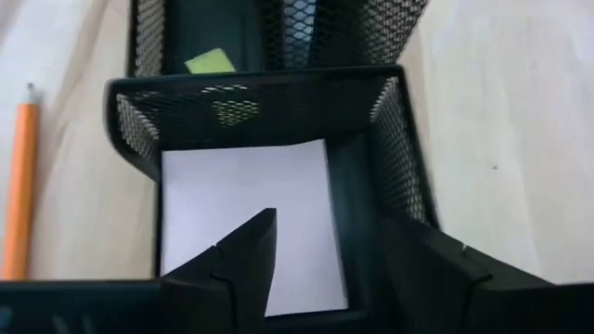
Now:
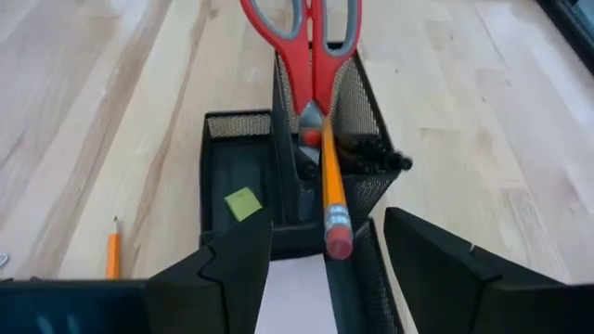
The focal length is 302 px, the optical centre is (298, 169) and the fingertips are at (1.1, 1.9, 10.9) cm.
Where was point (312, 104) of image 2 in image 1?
out of view
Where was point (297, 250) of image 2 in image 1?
[285, 132]
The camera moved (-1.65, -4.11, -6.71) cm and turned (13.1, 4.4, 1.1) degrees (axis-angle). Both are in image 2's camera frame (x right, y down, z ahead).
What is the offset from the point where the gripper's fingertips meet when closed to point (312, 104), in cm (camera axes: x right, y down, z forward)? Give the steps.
Same point in image 1: out of view, so can't triangulate
Estimated depth ≈ 16.6 cm
Right of the camera = (x - centre x) * depth / focal length = (312 - 298) * 16.6 / 302 = 0.8 cm
Down from the camera = (y - centre y) * depth / focal length = (104 - 169) * 16.6 / 302 = -3.6 cm
Offset = (right, down, depth) - fingertips = (0.8, -3.6, 16.6) - (1.1, 1.9, 10.9) = (-0.3, -5.5, 5.7) cm
Between the fingers? no
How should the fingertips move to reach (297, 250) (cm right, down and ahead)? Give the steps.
Same point in image 1: (285, 132)
Lens distortion: small
Corrected for the turn = (285, 132) rotated by (-13.1, -4.4, -1.1) degrees = (262, 202)
Shift in y = 202 - 250 = -48 px
Pixels from centre = 202 - 169 = 33 px
Depth = (focal length * move down - pixels from centre * move ahead) / shift = (302 * (-4.11) - 33 * (-6.71)) / (-48) = (-1241.22 - (-221.43)) / (-48) = -1019.79 / (-48) = 21.2 cm
Right of the camera = (x - centre x) * depth / focal length = (297 - 298) * 21.2 / 302 = -0.1 cm
Down from the camera = (y - centre y) * depth / focal length = (250 - 169) * 21.2 / 302 = 5.7 cm
Offset = (right, down, depth) - fingertips = (-0.1, 5.7, 21.2) - (1.1, 1.9, 10.9) = (-1.2, 3.8, 10.3) cm
Between the fingers? no
